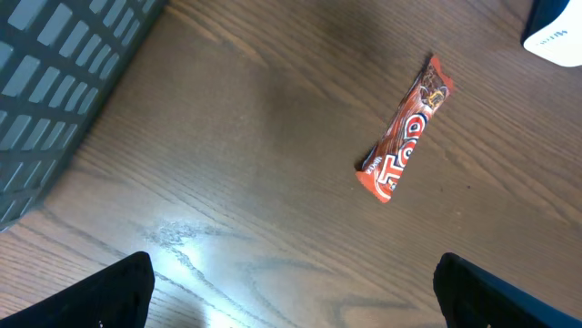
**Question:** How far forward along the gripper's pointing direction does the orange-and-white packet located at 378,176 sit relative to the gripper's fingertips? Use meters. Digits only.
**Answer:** 0.222

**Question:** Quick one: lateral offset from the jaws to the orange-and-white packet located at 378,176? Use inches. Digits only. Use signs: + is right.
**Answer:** 3.8

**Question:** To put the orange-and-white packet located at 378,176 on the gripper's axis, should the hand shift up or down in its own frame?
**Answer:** down

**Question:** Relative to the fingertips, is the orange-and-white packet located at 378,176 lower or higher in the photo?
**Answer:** higher

